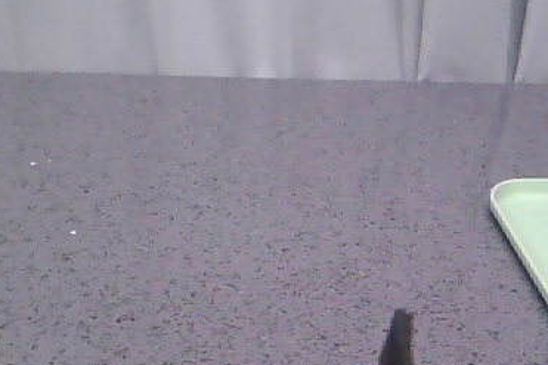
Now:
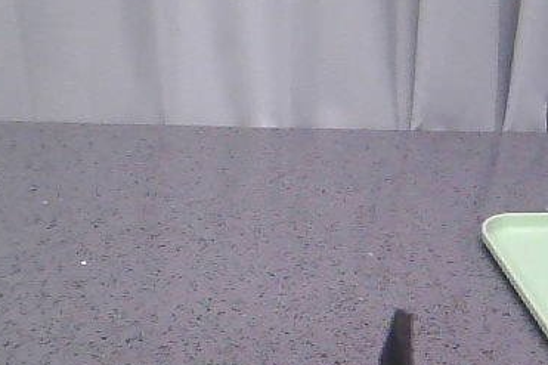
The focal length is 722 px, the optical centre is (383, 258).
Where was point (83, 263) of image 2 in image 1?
[72, 233]
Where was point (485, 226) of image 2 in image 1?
[493, 193]
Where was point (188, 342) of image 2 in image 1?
[182, 321]
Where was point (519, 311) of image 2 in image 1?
[526, 286]
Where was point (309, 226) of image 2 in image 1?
[309, 191]
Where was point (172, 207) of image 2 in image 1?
[166, 169]
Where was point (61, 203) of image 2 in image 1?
[50, 164]
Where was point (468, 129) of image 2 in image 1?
[478, 80]
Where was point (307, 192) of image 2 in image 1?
[308, 152]
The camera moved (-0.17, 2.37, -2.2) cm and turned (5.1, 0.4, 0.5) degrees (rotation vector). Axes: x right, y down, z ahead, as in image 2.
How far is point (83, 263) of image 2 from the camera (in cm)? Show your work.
Match in image 1: (72, 233)
Lens distortion: small
Corrected for the turn = (72, 233) rotated by (-5.1, -0.4, -0.5) degrees = (66, 300)
Disparity in y = 300 - 263 = 37 px
Pixels from centre = 300 - 258 = 42 px
Depth = (focal length · move down - pixels from centre · move ahead) / disparity = (722 · 2.37 - 42 · (-2.2)) / 37 = (1711.14 - (-92.4)) / 37 = 1803.54 / 37 = 48.7 cm
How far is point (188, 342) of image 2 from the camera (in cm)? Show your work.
Match in image 1: (182, 321)
Lens distortion: small
Corrected for the turn = (182, 321) rotated by (-5.1, -0.4, -0.5) degrees = (175, 388)
Disparity in y = 388 - 342 = 46 px
Pixels from centre = 388 - 258 = 130 px
Depth = (focal length · move down - pixels from centre · move ahead) / disparity = (722 · 2.37 - 130 · (-2.2)) / 46 = (1711.14 - (-286)) / 46 = 1997.14 / 46 = 43.4 cm
